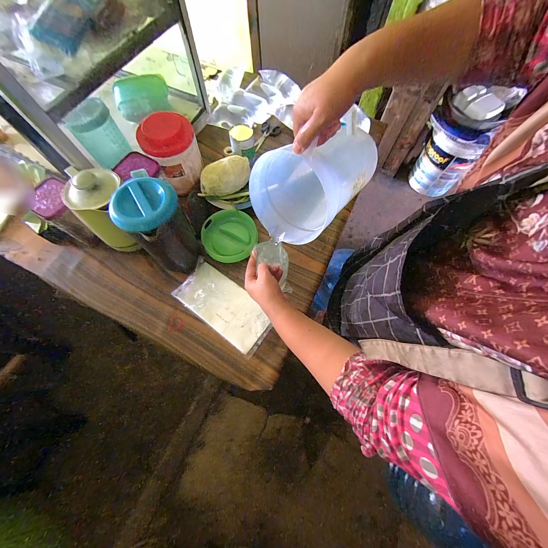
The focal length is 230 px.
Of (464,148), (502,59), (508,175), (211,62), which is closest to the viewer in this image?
(508,175)

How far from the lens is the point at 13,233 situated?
68.9cm

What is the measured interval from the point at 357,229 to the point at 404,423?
4.241 feet

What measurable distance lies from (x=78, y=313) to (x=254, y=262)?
18.84 inches

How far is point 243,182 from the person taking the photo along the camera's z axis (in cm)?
68.2

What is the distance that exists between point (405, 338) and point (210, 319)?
1.498ft

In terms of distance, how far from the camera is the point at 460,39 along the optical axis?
0.25 meters

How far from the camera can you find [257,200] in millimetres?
437

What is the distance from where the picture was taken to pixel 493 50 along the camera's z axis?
9.91 inches

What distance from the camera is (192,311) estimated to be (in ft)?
1.95

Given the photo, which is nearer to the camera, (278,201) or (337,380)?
(337,380)

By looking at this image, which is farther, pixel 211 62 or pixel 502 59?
pixel 211 62

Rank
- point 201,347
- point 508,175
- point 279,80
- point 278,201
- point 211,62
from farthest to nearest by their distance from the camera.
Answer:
1. point 211,62
2. point 279,80
3. point 201,347
4. point 278,201
5. point 508,175

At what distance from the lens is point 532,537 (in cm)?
12.8

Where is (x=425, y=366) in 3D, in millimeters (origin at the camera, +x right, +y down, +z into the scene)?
(143, 87, 218)

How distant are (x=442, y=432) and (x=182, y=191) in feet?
2.57

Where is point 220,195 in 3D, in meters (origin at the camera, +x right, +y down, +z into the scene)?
(-0.157, -0.232, 0.683)

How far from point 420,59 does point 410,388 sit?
14.74 inches

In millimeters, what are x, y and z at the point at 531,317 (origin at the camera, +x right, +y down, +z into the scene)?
(149, 25, 134)

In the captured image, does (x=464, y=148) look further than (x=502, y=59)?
Yes

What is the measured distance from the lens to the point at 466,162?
1.25 m

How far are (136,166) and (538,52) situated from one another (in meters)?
0.74

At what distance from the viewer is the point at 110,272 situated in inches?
25.06
